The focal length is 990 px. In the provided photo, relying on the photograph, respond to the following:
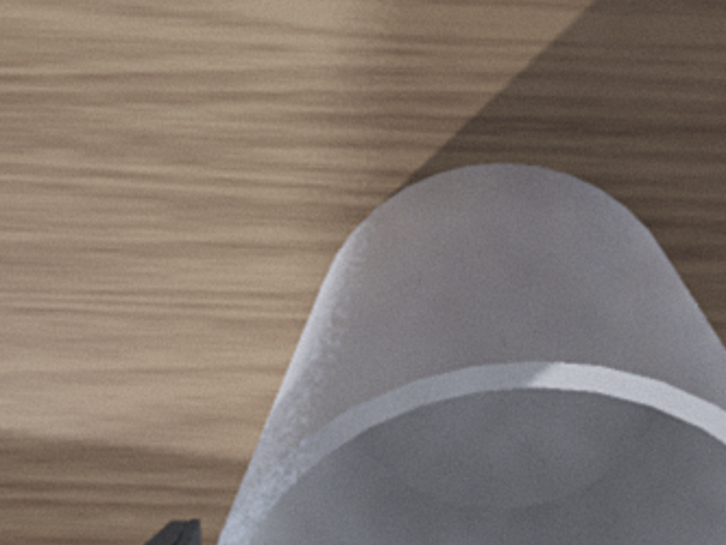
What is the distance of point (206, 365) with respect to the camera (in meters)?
0.220

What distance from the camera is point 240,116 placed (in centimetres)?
20.2

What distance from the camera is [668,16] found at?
0.186 m

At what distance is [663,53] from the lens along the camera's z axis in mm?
189

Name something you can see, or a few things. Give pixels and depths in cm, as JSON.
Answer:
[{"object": "mug", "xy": [522, 487], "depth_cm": 21.8}]
